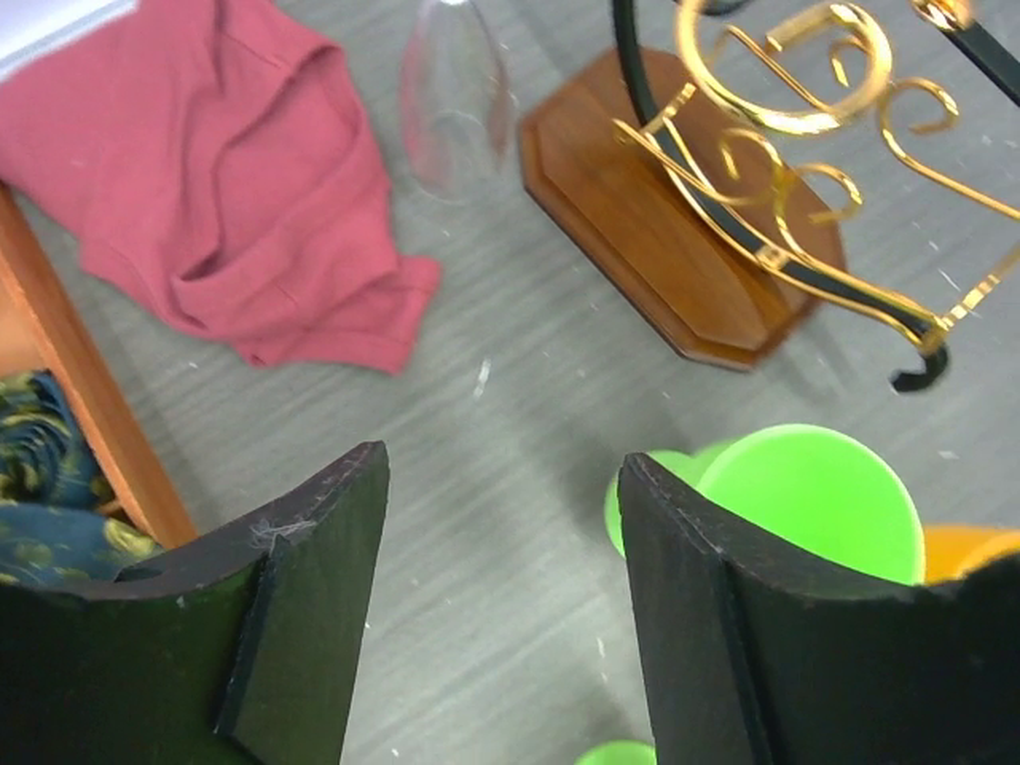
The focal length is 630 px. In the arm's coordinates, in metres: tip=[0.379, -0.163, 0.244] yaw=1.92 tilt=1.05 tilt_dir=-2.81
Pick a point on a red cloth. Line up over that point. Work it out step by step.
Red cloth: at (239, 192)
Going straight down, the gripper lands at: (496, 476)
Error right in the image ~ -0.153 m
Error up in the image ~ 0.164 m
Image right, in the arm's axes = (cos(yaw), sin(yaw)) = (cos(1.92), sin(1.92)) = (-0.342, 0.940)
Image up, in the arm's axes = (-sin(yaw), cos(yaw)) = (-0.940, -0.342)
Move = error right * image right + error up * image up = -0.153 * (-0.342, 0.940) + 0.164 * (-0.940, -0.342) = (-0.102, -0.200) m
Target = tip + move = (0.379, -0.163) + (-0.102, -0.200) = (0.277, -0.363) m
Length of the move = sqrt((-0.102)**2 + (-0.200)**2) = 0.225 m
Lined up before moving (within 0.02 m)? 0.225 >= 0.02, so no
